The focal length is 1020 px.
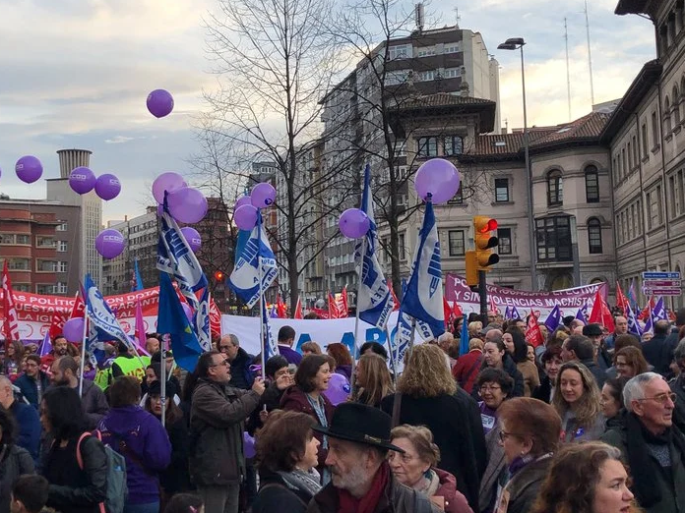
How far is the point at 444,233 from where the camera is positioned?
213 ft

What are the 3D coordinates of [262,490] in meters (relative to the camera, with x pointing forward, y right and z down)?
(5.07, -0.40, 1.16)

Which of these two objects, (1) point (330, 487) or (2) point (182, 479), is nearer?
(1) point (330, 487)

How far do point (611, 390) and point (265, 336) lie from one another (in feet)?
16.6

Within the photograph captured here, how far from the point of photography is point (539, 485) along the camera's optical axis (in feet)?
14.7

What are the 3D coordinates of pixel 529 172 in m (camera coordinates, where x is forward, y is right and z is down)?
(35.47, 6.45, -2.91)

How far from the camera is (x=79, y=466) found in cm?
638

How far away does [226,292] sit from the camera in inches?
2211

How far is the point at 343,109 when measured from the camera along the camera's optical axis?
2757cm

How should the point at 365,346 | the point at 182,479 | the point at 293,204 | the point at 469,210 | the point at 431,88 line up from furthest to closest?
the point at 469,210 > the point at 431,88 > the point at 293,204 > the point at 365,346 > the point at 182,479

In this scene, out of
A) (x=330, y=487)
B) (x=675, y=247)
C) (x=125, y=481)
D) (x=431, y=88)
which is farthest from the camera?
(x=675, y=247)

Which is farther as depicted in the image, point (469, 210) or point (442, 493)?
point (469, 210)

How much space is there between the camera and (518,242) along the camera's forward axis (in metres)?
66.4

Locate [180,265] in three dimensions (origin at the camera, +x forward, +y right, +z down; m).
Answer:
(10.07, -1.59, 0.09)

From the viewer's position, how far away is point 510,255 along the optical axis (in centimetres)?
6631

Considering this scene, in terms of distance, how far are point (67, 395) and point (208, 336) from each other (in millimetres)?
4522

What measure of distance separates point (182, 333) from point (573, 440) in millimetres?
4423

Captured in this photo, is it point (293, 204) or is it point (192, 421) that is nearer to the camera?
point (192, 421)

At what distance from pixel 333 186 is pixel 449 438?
18.3 metres

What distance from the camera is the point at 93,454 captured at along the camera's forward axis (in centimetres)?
638

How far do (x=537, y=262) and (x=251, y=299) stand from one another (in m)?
54.9

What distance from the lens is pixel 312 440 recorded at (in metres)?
5.40

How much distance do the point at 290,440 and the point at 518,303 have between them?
18.1 meters
